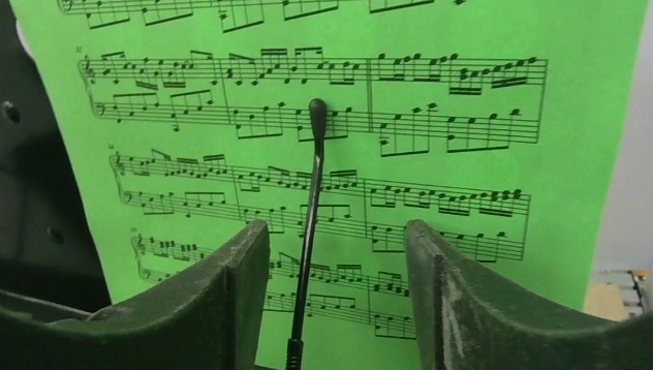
(1) Is the separation between the spot at pixel (287, 320) and the camera under 46 cm?
Solution: Yes
(2) Looking at this photo, what's the depth of the spot at pixel (391, 168), in cm?
Solution: 14.8 cm
(3) What is the depth value of the spot at pixel (199, 134), in cm?
Solution: 17.2 cm
(4) What's farther from the viewpoint: the spot at pixel (47, 39) or the spot at pixel (407, 55)?
Solution: The spot at pixel (47, 39)
(5) Tell me whether the spot at pixel (466, 186) is closer to the camera than the spot at pixel (157, 194).
Solution: Yes
(6) Distance, the spot at pixel (157, 194) to the spot at pixel (47, 39), in cm?
Solution: 7.3 cm
(7) Give an estimate of the distance between the spot at pixel (466, 186) and the spot at pixel (407, 55). I need it in cm.
Solution: 4.5 cm
